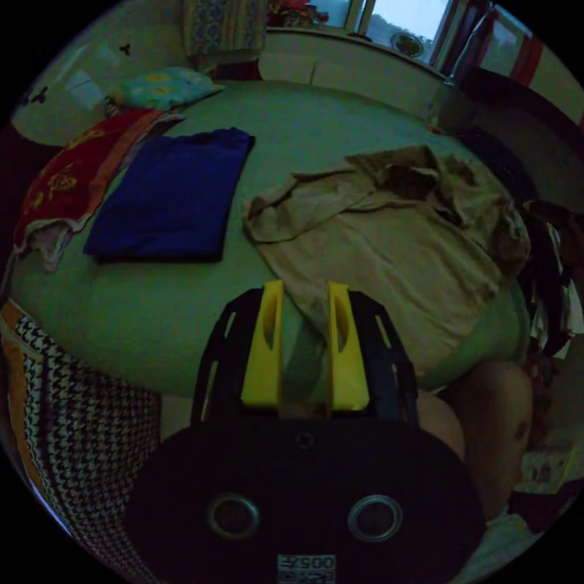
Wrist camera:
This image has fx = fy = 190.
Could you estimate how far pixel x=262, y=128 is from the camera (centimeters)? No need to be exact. 44
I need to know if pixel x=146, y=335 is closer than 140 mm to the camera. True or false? false
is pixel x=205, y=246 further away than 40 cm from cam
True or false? false
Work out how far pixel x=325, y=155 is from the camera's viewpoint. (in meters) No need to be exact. 0.38
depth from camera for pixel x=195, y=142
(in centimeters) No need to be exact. 35
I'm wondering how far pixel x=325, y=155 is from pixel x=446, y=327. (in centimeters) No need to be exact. 44
